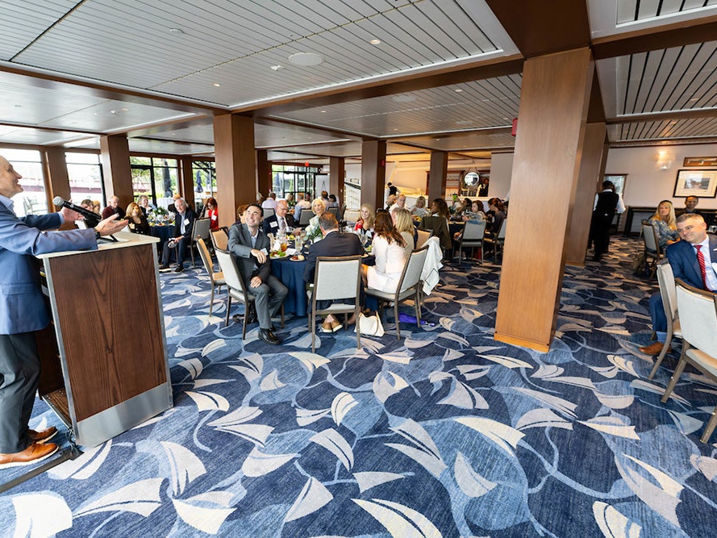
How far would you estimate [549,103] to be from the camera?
3.32 meters

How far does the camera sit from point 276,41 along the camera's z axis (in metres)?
3.52

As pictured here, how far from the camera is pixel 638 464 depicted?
2.24 metres

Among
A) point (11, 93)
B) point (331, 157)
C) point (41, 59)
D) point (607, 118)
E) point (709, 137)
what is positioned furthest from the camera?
point (331, 157)

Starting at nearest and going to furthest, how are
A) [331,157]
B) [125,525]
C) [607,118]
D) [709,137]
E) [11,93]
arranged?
[125,525] → [11,93] → [607,118] → [709,137] → [331,157]

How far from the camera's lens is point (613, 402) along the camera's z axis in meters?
2.89

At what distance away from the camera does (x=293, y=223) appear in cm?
781

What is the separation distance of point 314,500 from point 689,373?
353 cm

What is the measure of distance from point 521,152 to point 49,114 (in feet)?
29.1

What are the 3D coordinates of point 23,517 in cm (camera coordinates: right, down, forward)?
(-166, 123, 173)

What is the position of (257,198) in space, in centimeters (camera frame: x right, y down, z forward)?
(-221, -155, 780)

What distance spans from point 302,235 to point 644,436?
423cm

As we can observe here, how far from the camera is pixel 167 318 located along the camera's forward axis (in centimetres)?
435

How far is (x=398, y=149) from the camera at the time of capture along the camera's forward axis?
43.6 ft

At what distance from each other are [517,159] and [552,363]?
1.98 m

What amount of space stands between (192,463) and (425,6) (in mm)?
3607

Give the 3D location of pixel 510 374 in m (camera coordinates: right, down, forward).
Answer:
(1.35, 0.94, 3.24)

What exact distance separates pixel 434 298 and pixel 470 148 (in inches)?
350

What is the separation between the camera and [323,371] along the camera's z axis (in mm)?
3201

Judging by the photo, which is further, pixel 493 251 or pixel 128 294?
pixel 493 251

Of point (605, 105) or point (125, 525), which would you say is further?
point (605, 105)

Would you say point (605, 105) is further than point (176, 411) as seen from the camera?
Yes

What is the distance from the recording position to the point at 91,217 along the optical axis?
2.14 m
